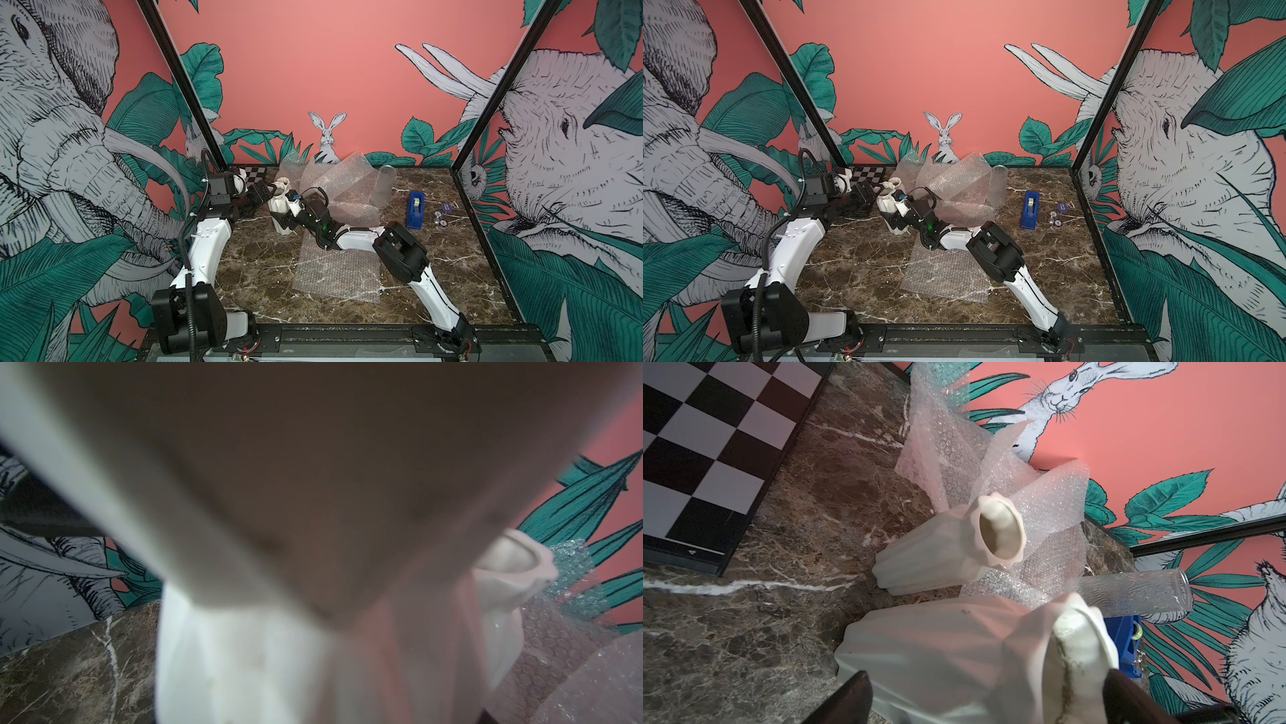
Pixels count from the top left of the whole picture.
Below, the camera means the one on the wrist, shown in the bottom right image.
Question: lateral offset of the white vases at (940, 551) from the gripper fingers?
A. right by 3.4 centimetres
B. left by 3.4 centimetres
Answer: B. left by 3.4 centimetres

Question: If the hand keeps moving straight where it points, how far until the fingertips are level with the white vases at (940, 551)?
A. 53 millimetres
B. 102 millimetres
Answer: B. 102 millimetres

